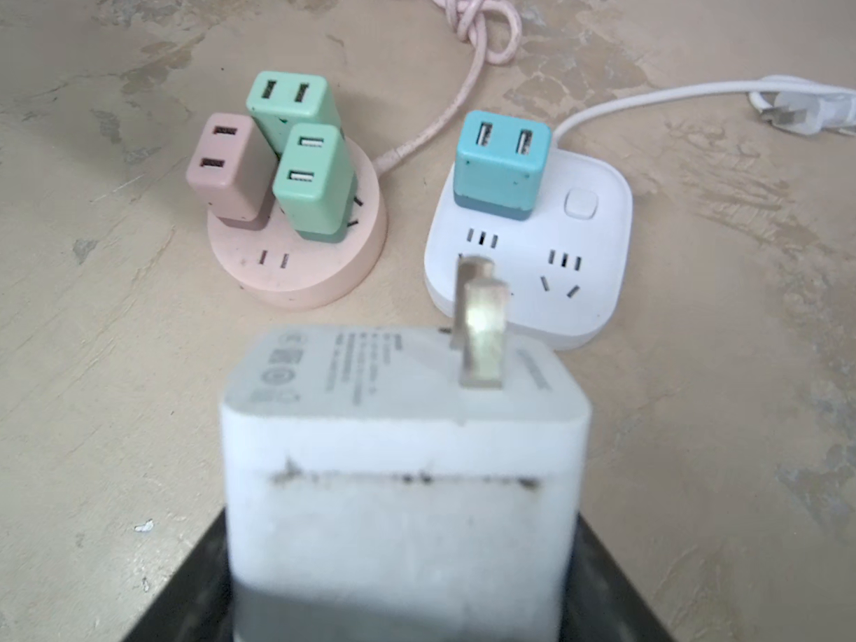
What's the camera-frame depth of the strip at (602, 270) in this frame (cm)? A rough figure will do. The depth is 23 cm.
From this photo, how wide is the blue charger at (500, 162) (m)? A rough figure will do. Maybe 0.04 m.
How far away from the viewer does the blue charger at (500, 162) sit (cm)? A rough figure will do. It's about 21 cm away.
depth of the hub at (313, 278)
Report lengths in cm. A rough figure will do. It's 25 cm away.
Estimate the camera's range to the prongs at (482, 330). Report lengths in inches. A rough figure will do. Around 3 in.
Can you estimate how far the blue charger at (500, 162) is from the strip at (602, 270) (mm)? Estimated: 75 mm.
